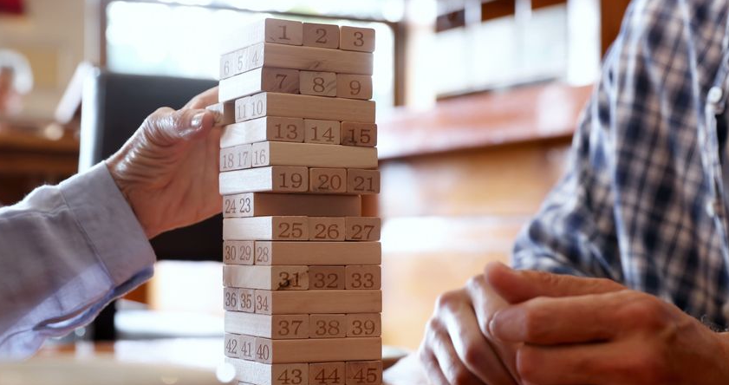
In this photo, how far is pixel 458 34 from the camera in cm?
701

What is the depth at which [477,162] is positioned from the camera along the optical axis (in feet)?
8.59

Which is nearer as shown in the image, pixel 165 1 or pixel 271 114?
pixel 271 114

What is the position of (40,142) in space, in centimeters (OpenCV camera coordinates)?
(-88, -14, 269)

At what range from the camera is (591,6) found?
5968mm

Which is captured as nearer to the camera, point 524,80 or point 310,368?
point 310,368

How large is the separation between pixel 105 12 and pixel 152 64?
0.47m

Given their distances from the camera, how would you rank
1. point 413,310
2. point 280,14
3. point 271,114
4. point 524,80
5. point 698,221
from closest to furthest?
point 271,114
point 698,221
point 413,310
point 524,80
point 280,14

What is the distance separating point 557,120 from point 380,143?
32.0 inches

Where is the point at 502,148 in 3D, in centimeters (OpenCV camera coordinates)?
(35, -11, 252)

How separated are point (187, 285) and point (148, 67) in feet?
9.41

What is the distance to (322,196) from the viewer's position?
73 cm

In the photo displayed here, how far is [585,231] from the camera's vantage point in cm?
141

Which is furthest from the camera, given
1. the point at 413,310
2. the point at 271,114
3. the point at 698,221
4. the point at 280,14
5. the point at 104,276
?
the point at 280,14

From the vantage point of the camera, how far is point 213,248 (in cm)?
201

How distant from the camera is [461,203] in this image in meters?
2.69

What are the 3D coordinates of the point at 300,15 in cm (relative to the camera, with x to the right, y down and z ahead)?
(-48, -131, 740)

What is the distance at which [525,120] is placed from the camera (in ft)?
7.75

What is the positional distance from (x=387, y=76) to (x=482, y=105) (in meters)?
5.42

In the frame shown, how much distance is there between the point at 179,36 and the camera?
278 inches

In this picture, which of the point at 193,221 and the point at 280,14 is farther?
the point at 280,14

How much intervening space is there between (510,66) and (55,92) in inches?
119

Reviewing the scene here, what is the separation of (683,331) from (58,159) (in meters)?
2.36
